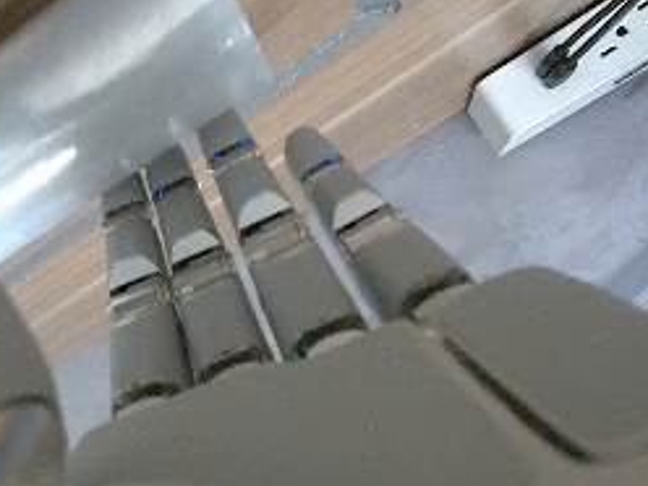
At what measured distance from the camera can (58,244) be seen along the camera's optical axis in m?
0.276

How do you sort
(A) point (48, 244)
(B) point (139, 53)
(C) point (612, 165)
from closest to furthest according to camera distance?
(B) point (139, 53)
(A) point (48, 244)
(C) point (612, 165)

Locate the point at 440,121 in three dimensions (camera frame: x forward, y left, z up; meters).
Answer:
(0.532, -0.089, 0.094)

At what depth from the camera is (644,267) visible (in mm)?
507

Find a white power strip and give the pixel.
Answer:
(617, 50)

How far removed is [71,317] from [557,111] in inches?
14.43

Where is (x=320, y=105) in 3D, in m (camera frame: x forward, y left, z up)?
(0.322, 0.005, 0.068)

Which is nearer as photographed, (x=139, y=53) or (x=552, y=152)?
(x=139, y=53)

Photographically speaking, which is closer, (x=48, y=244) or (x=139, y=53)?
(x=139, y=53)

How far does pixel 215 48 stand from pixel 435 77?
0.285 metres

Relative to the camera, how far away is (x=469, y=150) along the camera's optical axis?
528 millimetres

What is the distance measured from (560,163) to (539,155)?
1.5cm

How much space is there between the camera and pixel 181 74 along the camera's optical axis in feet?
0.428

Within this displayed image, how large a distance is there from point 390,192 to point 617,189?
0.517ft

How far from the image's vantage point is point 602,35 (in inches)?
15.57

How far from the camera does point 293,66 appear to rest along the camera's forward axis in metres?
0.258

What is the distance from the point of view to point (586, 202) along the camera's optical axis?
1.684ft

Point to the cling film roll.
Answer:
(56, 69)

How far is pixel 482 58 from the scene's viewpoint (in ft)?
1.369
